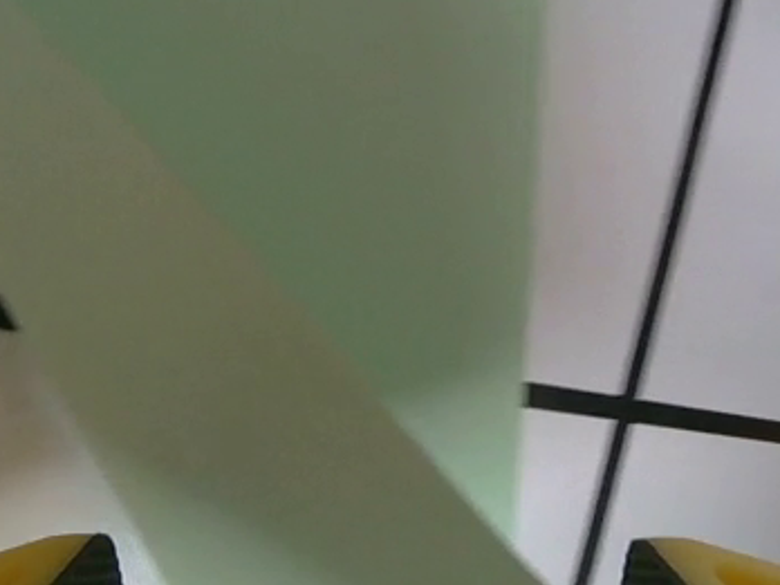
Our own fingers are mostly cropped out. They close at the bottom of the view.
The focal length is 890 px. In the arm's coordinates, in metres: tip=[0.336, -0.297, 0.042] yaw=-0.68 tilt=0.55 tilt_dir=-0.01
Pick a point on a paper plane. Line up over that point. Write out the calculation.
Paper plane: pixel (294, 225)
Spot straight below the gripper: (275, 480)
Gap right in the picture: about 0.001 m
Gap up in the picture: about 0.035 m
Picture right, in the arm's axes = (cos(yaw), sin(yaw)) = (cos(-0.68), sin(-0.68)) = (0.778, -0.629)
Picture up, in the arm's axes = (-sin(yaw), cos(yaw)) = (0.629, 0.778)
Move = gap right * picture right + gap up * picture up = 0.001 * (0.778, -0.629) + 0.035 * (0.629, 0.778) = (0.023, 0.027) m
Target = tip + move = (0.336, -0.297) + (0.023, 0.027) = (0.359, -0.270) m
Length of the move = sqrt(0.023^2 + 0.027^2) = 0.035 m
Lined up already (within 0.02 m)? 0.035 >= 0.02, so no
